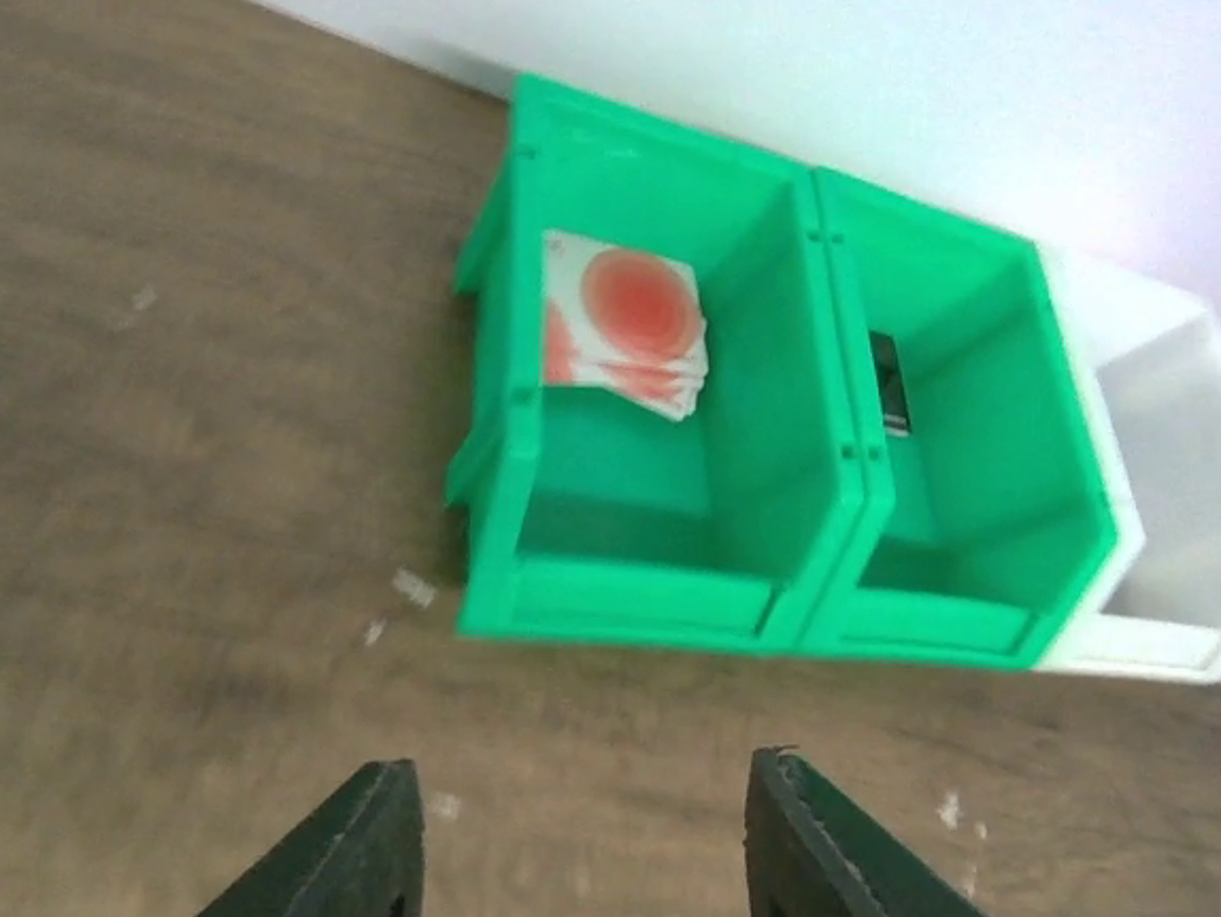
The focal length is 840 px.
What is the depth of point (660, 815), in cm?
28.8
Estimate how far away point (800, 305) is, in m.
0.31
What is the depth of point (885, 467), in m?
0.28
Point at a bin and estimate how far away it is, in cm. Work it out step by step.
Pixel: (626, 524)
Opposite edges: (648, 642), (670, 123)
Size in pixels = √((670 − 648)² + (642 − 123)²) = 519 px
Real size ≈ 19.0 cm
Distance from the camera = focal length × real size ÷ size in pixels = 840 × 19.0 ÷ 519 = 30.8 cm
